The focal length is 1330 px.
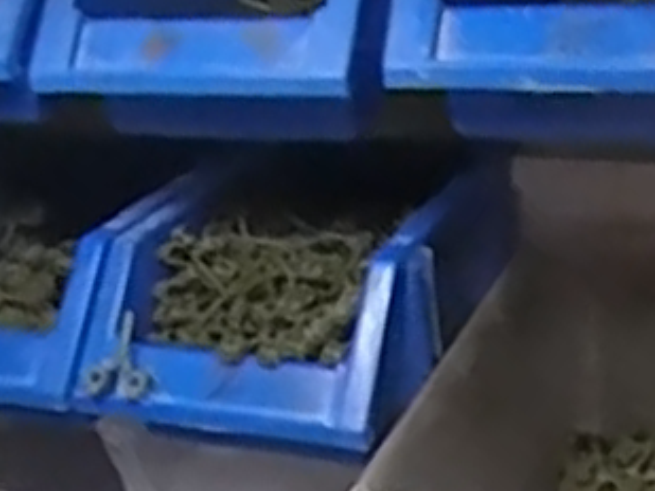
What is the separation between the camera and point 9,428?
838 mm

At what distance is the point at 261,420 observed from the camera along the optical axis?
0.471 meters

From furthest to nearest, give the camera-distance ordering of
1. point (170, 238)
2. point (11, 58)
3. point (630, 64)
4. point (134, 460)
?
point (134, 460) → point (170, 238) → point (11, 58) → point (630, 64)

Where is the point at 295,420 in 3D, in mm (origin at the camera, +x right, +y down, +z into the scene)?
(-11, 61, 466)

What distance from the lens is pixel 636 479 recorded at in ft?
1.813

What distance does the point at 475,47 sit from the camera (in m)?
0.398

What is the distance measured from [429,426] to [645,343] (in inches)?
5.58

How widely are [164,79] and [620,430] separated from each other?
10.88 inches

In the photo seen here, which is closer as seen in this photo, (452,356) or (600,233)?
(452,356)

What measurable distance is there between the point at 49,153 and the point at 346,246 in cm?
17.7

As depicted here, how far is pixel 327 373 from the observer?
469mm

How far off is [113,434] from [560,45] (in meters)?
0.302

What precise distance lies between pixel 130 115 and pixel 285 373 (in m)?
0.107

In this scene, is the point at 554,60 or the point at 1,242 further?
the point at 1,242

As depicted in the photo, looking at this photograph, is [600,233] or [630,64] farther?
[600,233]

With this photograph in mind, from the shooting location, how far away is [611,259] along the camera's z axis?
0.569 meters

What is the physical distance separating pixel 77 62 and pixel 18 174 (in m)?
0.186

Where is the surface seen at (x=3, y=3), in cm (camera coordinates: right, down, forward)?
(-11.6, -8.7, 47.4)

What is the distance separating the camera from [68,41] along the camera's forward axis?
0.463m

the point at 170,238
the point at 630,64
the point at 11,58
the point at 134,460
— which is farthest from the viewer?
the point at 134,460

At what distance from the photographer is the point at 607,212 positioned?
1.845ft

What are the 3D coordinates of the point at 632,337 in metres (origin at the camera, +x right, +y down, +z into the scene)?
(0.134, 0.040, 0.580)

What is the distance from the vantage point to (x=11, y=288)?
59.9 centimetres
